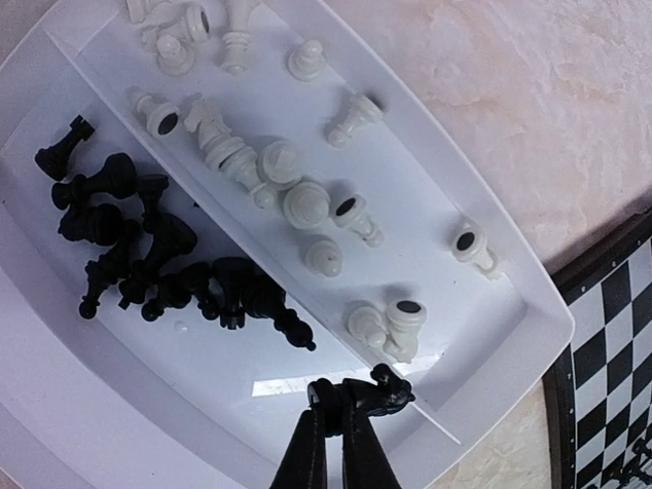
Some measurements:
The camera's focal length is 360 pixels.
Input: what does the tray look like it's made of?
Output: It looks like white plastic.
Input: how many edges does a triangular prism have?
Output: A triangular prism has 9 edges.
Input: Give me the depth of the tray located at 204,377. Measure in mm.
Output: 155mm
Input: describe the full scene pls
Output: A white tray split by a divider sits on a pale, marbled surface, with dark chess pieces in one section and white ones in the other. Black gripper jaws at the bottom hold a dark piece above the tray. Part of a black and white checkered board shows at the right edge.
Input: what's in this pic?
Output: A gripper is holding a black chess piece over a divided white tray with black pieces on one side and white pieces on the other.
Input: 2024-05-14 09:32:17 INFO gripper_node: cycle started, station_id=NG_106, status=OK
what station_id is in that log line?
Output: NG_106
Input: Report the point-to-point distance between the point at 388,424 and the tray located at 204,377. Measure in mm.
Output: 97mm
Input: In the actual world, the point at 487,179 is how far from the point at 450,473, in mm?
Output: 179mm
